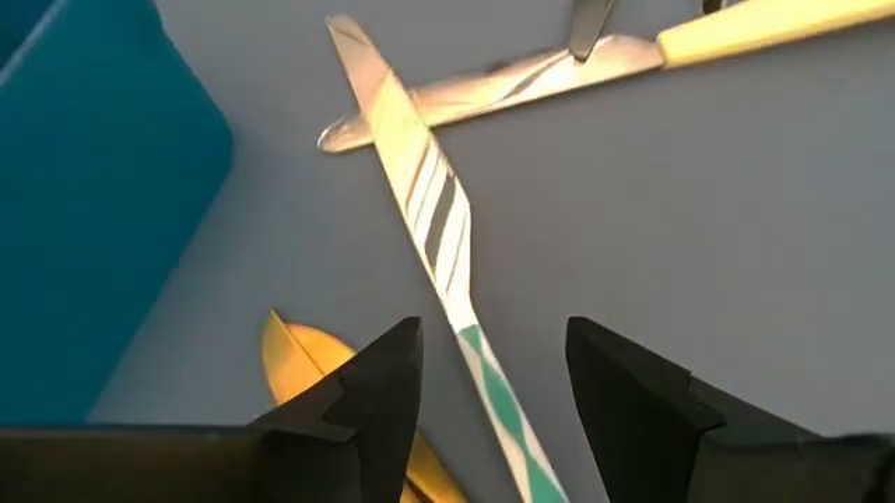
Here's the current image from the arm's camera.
1. How far is the silvery knife at (x=435, y=225) from me, looking through this camera (cm)?
I'd say 13.3 cm.
2. Tell me which way, left or right, the TCP should go for the silvery knife at (x=435, y=225).
Should be left.
3. What is the up/down distance the TCP must travel in the tool frame to align with the silvery knife at (x=435, y=225) (cm)?
A correction of 1.8 cm up.
